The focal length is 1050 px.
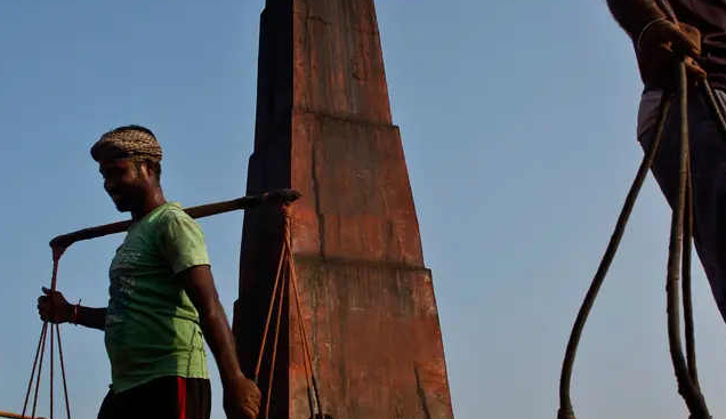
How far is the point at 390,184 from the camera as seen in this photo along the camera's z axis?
30.5ft

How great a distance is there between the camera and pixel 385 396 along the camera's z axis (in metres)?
8.46

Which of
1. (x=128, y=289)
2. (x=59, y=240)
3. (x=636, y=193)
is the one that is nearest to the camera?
(x=636, y=193)

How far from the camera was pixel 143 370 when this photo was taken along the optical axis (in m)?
3.19

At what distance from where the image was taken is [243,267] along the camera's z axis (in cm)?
921

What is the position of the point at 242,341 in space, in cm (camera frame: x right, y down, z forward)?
(-101, 111, 882)

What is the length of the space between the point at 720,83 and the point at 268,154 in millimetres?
6945

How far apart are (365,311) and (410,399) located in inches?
30.8

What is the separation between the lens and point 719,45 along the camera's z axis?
2.55m

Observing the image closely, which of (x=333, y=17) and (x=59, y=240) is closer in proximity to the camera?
(x=59, y=240)

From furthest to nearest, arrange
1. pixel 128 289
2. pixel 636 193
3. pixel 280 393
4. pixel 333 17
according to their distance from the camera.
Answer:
pixel 333 17 > pixel 280 393 > pixel 128 289 > pixel 636 193

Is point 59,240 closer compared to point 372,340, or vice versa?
point 59,240

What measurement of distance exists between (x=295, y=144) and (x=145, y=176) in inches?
209

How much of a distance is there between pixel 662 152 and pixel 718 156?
0.20 metres

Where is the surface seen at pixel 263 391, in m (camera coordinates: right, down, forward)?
(-0.77, 1.39, 8.13)

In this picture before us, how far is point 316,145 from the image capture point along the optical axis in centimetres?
898

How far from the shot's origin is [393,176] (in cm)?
935

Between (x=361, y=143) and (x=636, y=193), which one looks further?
(x=361, y=143)

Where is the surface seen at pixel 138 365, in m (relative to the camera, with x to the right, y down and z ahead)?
(-0.68, 0.48, 3.20)

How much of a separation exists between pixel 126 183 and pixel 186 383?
746 millimetres

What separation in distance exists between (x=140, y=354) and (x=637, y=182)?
1716 millimetres

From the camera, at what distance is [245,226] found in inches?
367

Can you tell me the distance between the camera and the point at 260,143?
9468 millimetres
